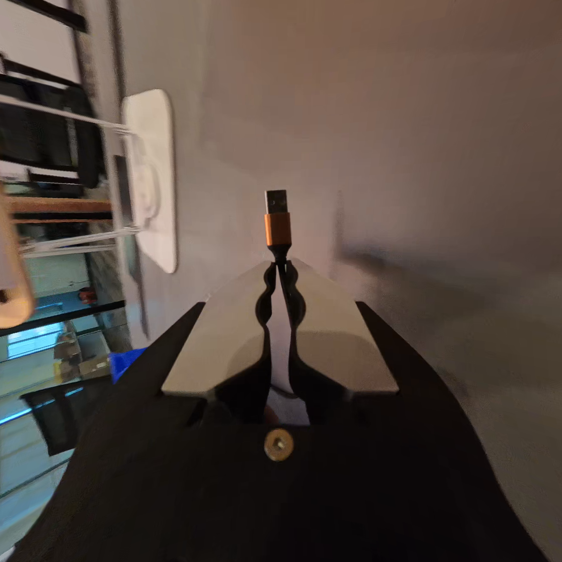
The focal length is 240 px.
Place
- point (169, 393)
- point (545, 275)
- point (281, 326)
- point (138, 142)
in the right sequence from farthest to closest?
point (138, 142)
point (281, 326)
point (545, 275)
point (169, 393)

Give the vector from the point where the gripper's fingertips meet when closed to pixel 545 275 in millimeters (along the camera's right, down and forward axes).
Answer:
(99, 8, -55)

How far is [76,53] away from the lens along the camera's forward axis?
3.024m

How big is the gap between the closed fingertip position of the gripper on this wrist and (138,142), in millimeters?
330

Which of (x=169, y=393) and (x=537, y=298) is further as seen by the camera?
(x=537, y=298)

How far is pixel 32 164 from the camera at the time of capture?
1.520 meters

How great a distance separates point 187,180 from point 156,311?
0.293m

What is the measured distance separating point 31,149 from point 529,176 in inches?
91.10

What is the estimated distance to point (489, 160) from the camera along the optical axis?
0.304 ft

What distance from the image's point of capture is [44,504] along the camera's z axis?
355.2cm

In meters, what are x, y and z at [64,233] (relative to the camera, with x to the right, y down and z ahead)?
(-4.572, -1.011, 4.981)

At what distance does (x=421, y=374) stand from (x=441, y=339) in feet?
0.210

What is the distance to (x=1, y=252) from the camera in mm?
238

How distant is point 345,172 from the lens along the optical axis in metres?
0.135

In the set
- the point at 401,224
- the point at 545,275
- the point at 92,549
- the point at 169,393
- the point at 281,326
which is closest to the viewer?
the point at 92,549

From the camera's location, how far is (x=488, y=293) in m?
0.101

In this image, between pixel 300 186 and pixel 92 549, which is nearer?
pixel 92 549

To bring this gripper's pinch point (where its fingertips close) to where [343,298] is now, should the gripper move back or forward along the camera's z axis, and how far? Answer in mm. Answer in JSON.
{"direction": "back", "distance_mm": 47}

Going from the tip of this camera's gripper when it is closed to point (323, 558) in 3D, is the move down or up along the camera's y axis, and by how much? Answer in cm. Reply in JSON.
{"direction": "down", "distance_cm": 5.3}

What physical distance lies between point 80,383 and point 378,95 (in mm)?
1302

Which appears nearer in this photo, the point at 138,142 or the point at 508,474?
the point at 508,474

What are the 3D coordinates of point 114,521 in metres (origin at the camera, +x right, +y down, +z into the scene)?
(-0.028, 0.040, 0.040)

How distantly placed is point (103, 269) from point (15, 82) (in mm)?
4311

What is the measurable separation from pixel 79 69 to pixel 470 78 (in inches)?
192.53

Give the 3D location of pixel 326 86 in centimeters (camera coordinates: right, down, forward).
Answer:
(2.6, -11.0, 13.3)

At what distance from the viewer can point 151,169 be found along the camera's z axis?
0.316 meters

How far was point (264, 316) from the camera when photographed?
0.336 feet
